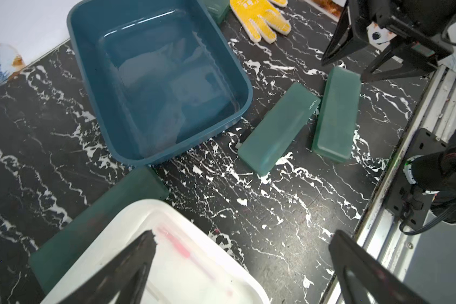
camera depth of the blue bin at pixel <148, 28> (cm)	42
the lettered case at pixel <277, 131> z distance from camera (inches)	14
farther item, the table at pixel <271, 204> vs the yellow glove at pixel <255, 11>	yellow glove
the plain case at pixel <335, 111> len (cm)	20
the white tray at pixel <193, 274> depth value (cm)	27
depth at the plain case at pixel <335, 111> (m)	0.37
